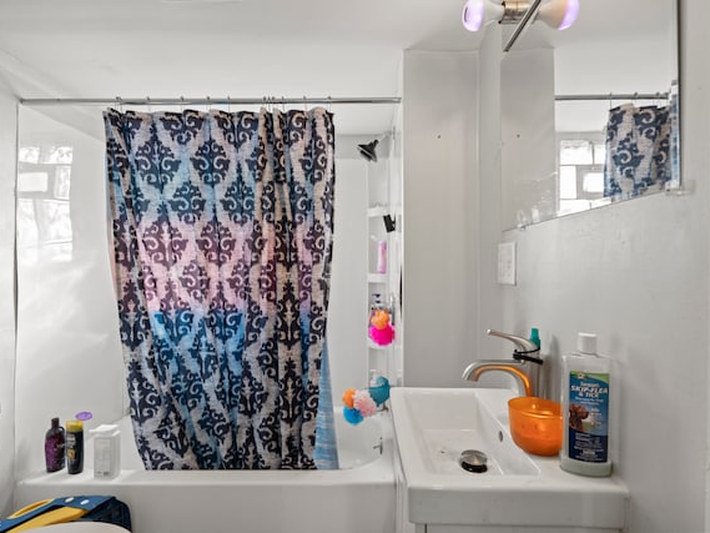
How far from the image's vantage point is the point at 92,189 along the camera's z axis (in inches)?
92.5

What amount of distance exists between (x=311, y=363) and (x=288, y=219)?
598 millimetres

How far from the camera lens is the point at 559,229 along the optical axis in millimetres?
1040

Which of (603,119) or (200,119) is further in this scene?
(200,119)

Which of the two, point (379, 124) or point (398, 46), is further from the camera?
point (379, 124)

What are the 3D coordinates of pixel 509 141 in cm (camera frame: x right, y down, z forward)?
(48, -39, 136)

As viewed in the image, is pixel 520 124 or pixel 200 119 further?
pixel 200 119

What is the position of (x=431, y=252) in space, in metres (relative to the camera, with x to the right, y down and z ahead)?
(0.31, -0.06, 1.81)

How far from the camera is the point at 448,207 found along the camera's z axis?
1803 mm

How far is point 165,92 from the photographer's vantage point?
2.23 metres

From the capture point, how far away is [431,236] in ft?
5.92

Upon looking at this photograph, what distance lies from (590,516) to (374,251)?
6.98 feet

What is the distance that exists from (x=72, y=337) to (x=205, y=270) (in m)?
0.92

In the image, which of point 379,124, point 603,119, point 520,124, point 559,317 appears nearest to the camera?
point 603,119

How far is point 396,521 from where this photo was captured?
1598 mm

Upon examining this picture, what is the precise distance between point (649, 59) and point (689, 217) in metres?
0.28

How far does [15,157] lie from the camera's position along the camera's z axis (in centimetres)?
185

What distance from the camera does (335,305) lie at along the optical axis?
9.27ft

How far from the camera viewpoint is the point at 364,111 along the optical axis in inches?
94.8

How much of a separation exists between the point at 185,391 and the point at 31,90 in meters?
1.47

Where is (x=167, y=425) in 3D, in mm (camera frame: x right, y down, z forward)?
(-767, 650, 1817)

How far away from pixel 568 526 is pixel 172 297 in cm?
156

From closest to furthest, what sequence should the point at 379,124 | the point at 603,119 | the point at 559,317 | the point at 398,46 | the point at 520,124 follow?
the point at 603,119 → the point at 559,317 → the point at 520,124 → the point at 398,46 → the point at 379,124
